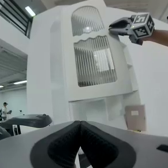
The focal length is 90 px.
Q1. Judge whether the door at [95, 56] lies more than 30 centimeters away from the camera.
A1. yes

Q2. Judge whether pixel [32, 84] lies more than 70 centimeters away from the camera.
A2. yes

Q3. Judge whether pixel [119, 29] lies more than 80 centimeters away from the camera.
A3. no

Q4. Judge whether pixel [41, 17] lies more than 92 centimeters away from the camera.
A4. yes

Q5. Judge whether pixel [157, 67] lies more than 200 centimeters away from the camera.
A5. no

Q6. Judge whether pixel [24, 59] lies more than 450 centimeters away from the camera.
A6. no

